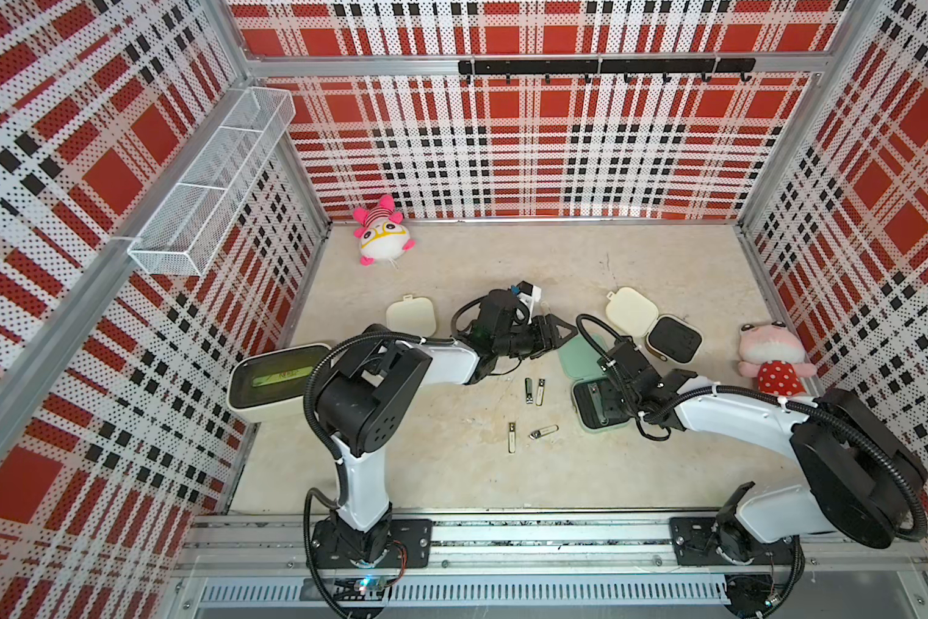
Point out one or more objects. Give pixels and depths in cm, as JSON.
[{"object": "silver clipper", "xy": [541, 432], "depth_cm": 86.5}, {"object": "white wire mesh shelf", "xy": [183, 234], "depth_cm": 69.8}, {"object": "aluminium base rail", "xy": [514, 563], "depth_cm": 74.2}, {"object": "pink frog plush red dress", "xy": [772, 354], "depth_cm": 91.9}, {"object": "pink white owl plush", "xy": [382, 234], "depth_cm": 110.4}]
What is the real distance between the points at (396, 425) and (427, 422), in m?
0.380
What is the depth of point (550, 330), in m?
0.836
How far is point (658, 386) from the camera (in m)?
0.665
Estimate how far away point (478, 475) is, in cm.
83.3
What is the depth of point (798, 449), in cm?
45.1
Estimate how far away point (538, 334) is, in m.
0.833
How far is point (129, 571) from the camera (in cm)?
64.9
